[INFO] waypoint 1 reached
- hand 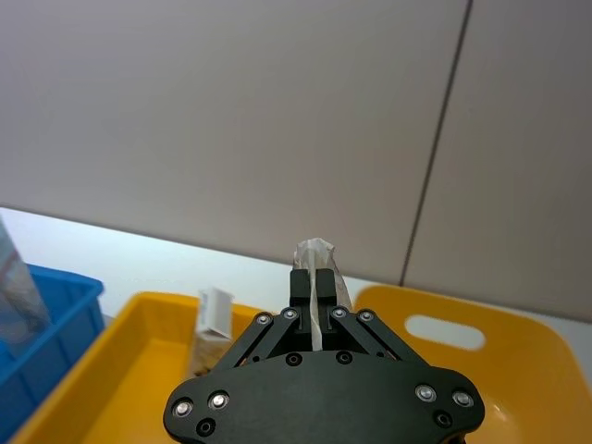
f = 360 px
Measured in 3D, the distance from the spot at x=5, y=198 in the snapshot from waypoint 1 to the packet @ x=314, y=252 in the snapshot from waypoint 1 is 741 mm.
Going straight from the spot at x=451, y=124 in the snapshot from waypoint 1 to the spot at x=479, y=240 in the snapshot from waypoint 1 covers 174 mm.
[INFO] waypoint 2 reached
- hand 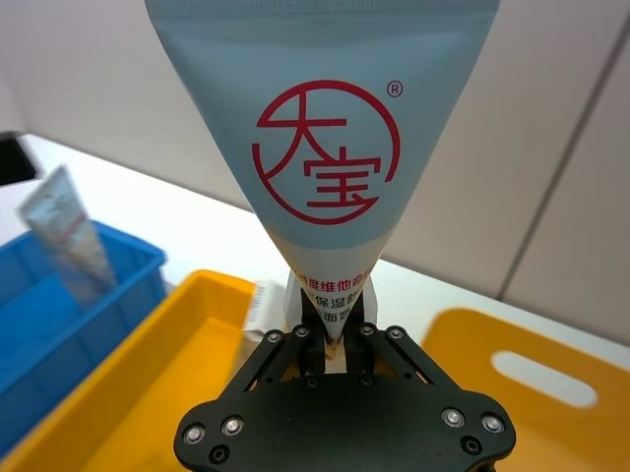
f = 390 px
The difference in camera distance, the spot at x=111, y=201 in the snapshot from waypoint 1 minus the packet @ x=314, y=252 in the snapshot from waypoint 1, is 446 mm.
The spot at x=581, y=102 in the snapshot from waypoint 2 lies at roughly 341 mm from the camera.
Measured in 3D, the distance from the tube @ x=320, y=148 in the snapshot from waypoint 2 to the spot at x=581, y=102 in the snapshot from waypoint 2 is 357 mm.
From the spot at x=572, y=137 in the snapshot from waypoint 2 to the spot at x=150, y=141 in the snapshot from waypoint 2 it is 589 mm.
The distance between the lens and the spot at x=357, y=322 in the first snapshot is 146 mm.
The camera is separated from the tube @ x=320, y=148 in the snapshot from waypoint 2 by 91 mm.
